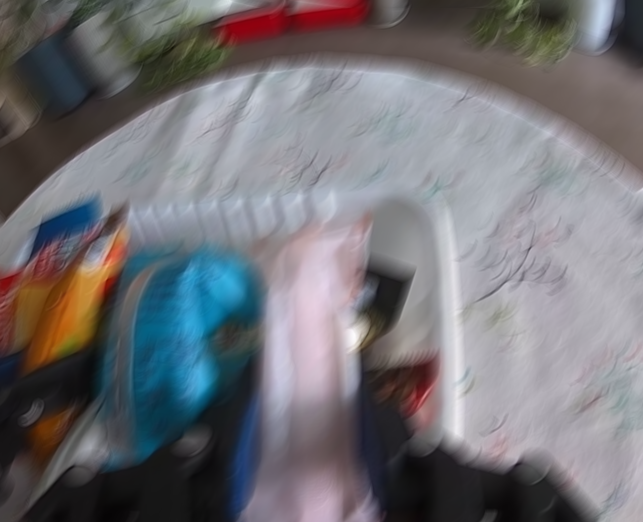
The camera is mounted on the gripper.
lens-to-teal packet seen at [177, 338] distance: 10.1 cm
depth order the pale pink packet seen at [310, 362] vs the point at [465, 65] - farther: the point at [465, 65]
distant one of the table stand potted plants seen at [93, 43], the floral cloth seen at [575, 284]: the table stand potted plants
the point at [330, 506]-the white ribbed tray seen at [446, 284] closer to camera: the point at [330, 506]
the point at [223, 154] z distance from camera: 25.4 cm
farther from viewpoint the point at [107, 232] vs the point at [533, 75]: the point at [533, 75]
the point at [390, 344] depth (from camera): 13.8 cm
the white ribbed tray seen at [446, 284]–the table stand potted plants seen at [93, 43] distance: 215.2 cm
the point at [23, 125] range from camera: 201.0 cm
